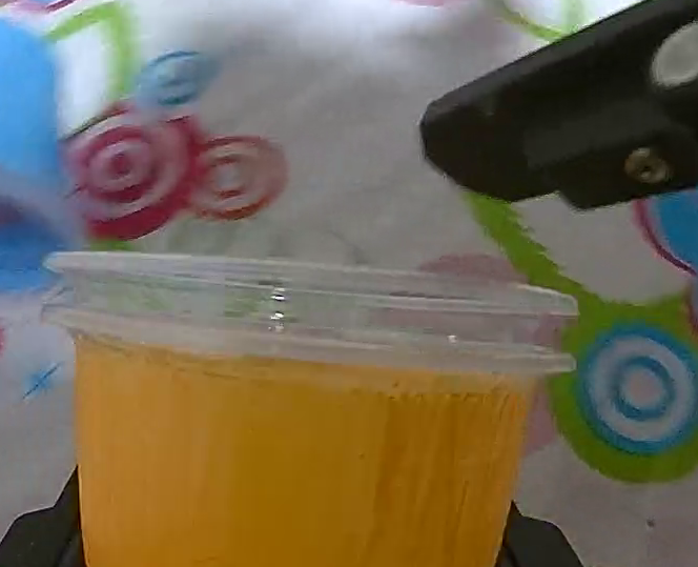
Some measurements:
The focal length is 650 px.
What distance separates the point at (101,321) from the point at (517,166) (m)? No need to be exact. Leave out the unit.
=> 0.06
Depth-wise, how much farther is the point at (91,205) than the point at (20,121) (m)? No need to be exact. Leave out the unit.
=> 0.04
depth from camera for the point at (101,321)
Report lengths in m. No need to be exact. Leave out the unit.
=> 0.07
Which one is closer to the lens, the point at (517,166) or the point at (77,137), in this image?
=> point at (517,166)
Give me the direct distance from the point at (77,137) to the point at (487,458). Report lengths in m. No need to be exact. Leave out the unit.
=> 0.19
Less than 0.1 m from the camera: is that where the point at (487,458) is? Yes or no?
=> Yes.
Estimate the camera's range to the point at (671,477). Report lengths in m. No need to be exact. Leave out the unit.
=> 0.16
